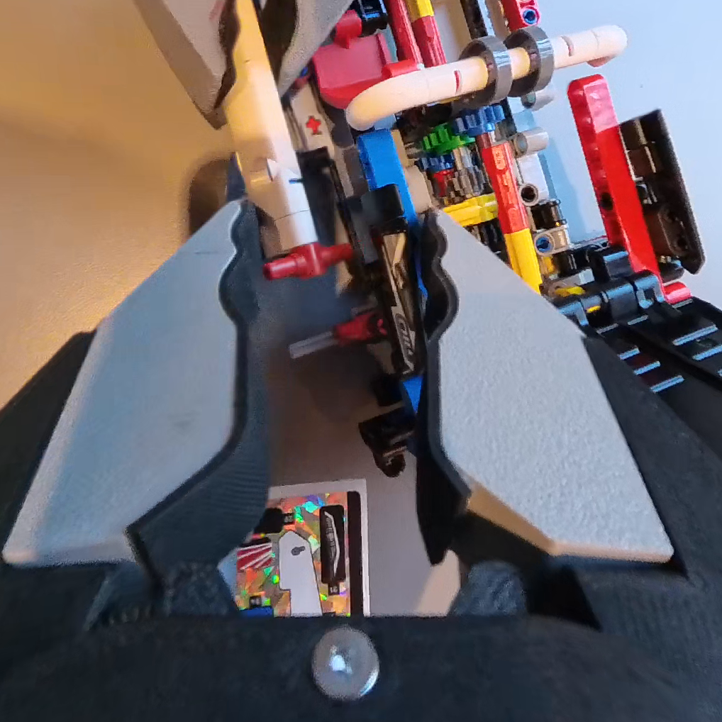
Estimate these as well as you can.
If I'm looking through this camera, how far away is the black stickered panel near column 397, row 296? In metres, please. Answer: 0.145
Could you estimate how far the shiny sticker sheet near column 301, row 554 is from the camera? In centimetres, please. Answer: 19.6
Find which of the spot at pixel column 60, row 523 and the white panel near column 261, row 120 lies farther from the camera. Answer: white panel near column 261, row 120
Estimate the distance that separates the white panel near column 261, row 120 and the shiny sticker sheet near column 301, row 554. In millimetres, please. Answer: 136
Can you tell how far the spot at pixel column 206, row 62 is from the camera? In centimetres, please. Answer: 11.7
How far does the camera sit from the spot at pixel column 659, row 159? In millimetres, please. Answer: 154
